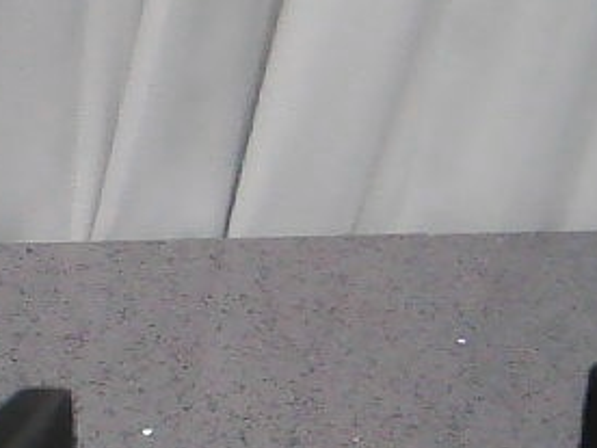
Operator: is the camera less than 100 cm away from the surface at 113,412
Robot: yes
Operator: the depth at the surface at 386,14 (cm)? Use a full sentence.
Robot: Seen from the camera, the surface at 386,14 lies at a depth of 68.6 cm.
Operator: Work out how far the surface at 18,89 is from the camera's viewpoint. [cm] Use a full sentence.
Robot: From the lens, the surface at 18,89 is about 63.1 cm away.
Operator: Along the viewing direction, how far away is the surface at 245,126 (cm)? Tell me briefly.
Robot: The depth of the surface at 245,126 is 71.3 cm.
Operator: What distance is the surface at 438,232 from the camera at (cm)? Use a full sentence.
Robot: From where the picture was taken, the surface at 438,232 is about 82.8 cm away.
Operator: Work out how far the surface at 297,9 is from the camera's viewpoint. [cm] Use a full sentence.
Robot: The distance from the camera to the surface at 297,9 is 66.7 cm.
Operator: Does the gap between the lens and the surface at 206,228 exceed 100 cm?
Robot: no
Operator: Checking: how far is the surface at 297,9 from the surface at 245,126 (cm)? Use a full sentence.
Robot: In the real scene, the surface at 297,9 and the surface at 245,126 are separated by 9.0 cm, point to point.
